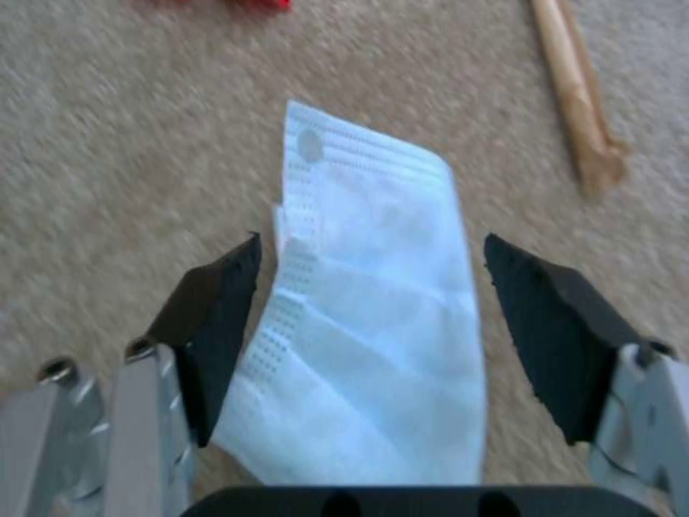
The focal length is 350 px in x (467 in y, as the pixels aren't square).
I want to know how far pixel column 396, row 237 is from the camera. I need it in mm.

It's roughly 170 mm from the lens.

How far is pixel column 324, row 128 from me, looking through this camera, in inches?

About 7.0 in.

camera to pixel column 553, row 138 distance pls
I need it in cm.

The depth is 21.7 cm.

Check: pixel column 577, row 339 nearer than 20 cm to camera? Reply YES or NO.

YES

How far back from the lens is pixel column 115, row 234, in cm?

Around 17.8 cm.

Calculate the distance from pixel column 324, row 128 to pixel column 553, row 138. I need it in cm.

It's about 14.5 cm.

